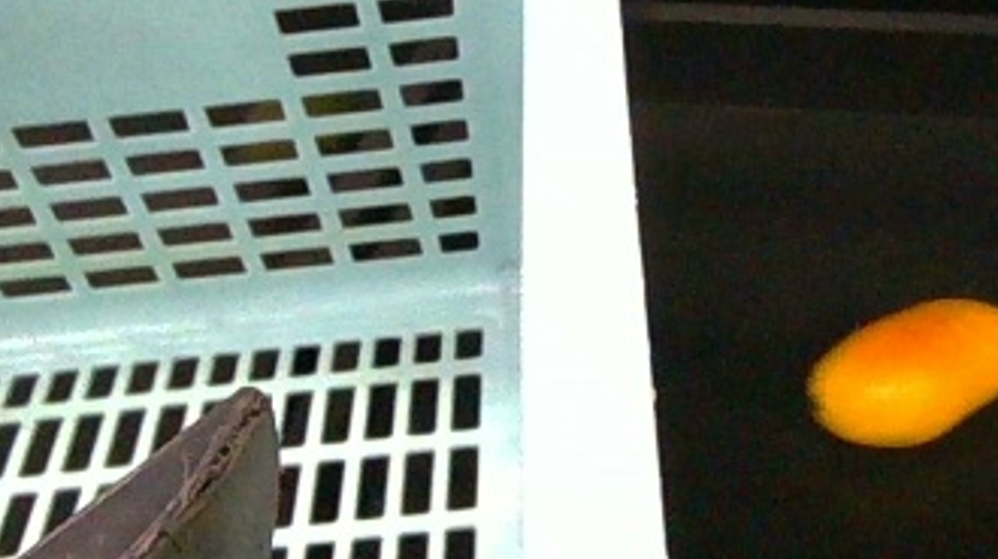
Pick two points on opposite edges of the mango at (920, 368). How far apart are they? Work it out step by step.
Actual size ≈ 6.0 cm
Edge pixels: (892, 311), (951, 430)
Size in pixels = √((951 - 892)² + (430 - 311)²) = 133 px
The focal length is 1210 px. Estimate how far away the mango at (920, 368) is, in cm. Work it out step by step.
Depth = focal length × actual size / size in pixels = 1210 × 6.0 / 133 = 54.6 cm
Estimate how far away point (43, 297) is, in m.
0.398
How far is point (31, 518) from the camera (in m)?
0.358
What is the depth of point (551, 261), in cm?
18.6
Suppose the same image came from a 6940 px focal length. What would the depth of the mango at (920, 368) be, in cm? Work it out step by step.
Depth = focal length × actual size / size in pixels = 6940 × 6.0 / 133 = 313.1 cm
